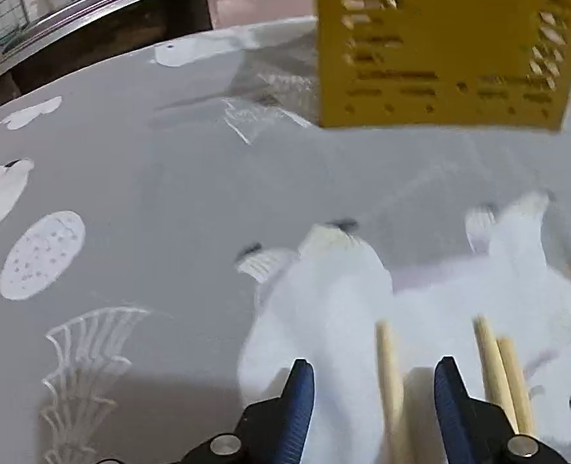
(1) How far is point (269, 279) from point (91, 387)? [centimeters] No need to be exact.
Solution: It's about 8 centimeters.
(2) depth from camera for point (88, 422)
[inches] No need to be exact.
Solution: It's roughly 5 inches from the lens.
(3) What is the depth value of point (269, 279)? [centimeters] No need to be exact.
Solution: Roughly 16 centimeters.
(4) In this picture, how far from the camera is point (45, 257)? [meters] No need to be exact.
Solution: Close to 0.19 meters.
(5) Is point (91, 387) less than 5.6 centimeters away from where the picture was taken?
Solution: no
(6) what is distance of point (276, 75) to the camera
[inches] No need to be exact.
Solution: About 11 inches from the camera.
